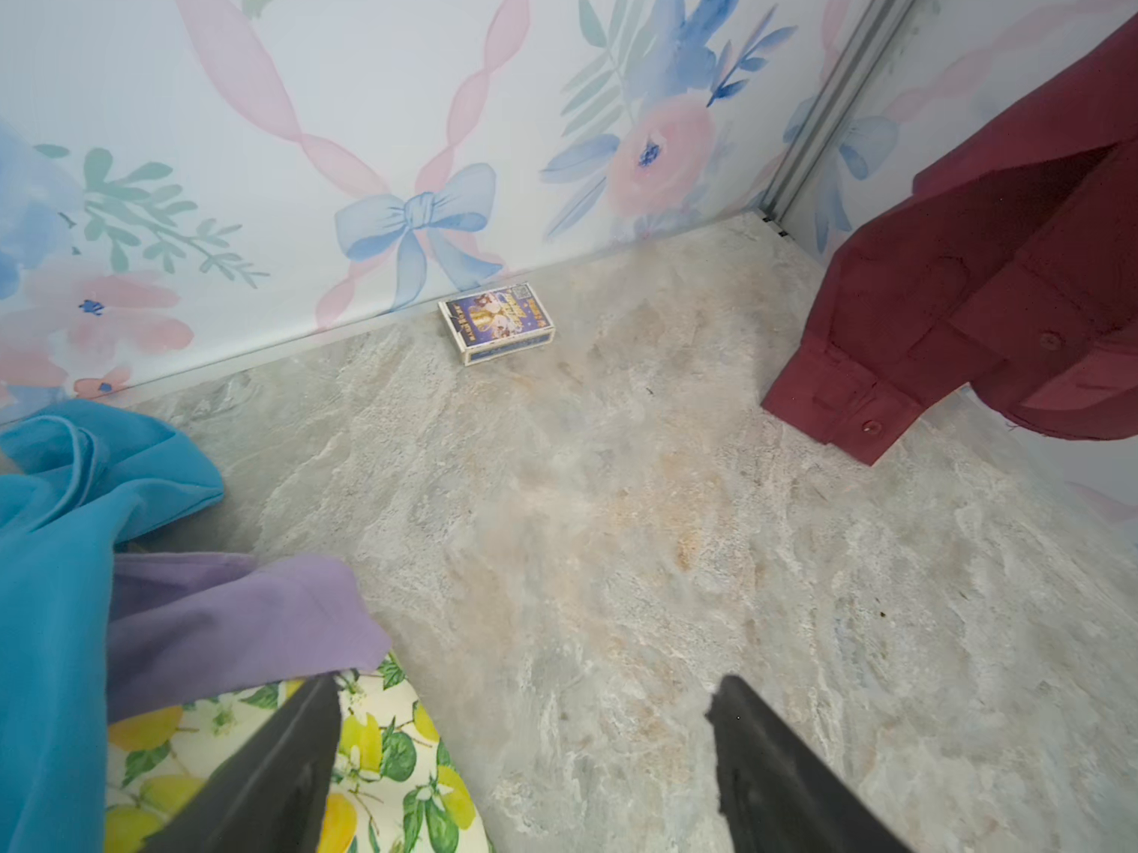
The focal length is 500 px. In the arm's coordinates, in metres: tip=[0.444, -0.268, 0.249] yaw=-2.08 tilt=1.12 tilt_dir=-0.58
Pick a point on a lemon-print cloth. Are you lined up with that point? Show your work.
Lemon-print cloth: pixel (397, 804)
Going straight down, the gripper lands at: (467, 780)
Offset right in the image ≈ -0.030 m
Offset up in the image ≈ -0.009 m
Image right, in the arm's axes = (cos(yaw), sin(yaw)) = (cos(-2.08), sin(-2.08)) = (-0.487, -0.873)
Image up, in the arm's axes = (-sin(yaw), cos(yaw)) = (0.873, -0.487)
Move = offset right × image right + offset up × image up = -0.030 × (-0.487, -0.873) + (-0.009) × (0.873, -0.487) = (0.007, 0.031) m
Target = tip + move = (0.444, -0.268) + (0.007, 0.031) = (0.451, -0.237) m
Distance to move = √(0.007² + 0.031²) = 0.032 m
Lined up (within 0.02 m)? 0.032 ≥ 0.02, so no
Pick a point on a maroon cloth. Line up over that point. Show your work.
Maroon cloth: pixel (1053, 279)
Going straight down, the gripper lands at: (467, 780)
Offset right in the image ≈ 0.329 m
Offset up in the image ≈ 0.221 m
Image right, in the arm's axes = (cos(yaw), sin(yaw)) = (cos(-2.08), sin(-2.08)) = (-0.487, -0.873)
Image up, in the arm's axes = (-sin(yaw), cos(yaw)) = (0.873, -0.487)
Move = offset right × image right + offset up × image up = 0.329 × (-0.487, -0.873) + 0.221 × (0.873, -0.487) = (0.033, -0.395) m
Target = tip + move = (0.444, -0.268) + (0.033, -0.395) = (0.477, -0.663) m
Distance to move = √(0.033² + (-0.395)²) = 0.396 m
Lined up before the move (within 0.02 m)? 0.396 ≥ 0.02, so no
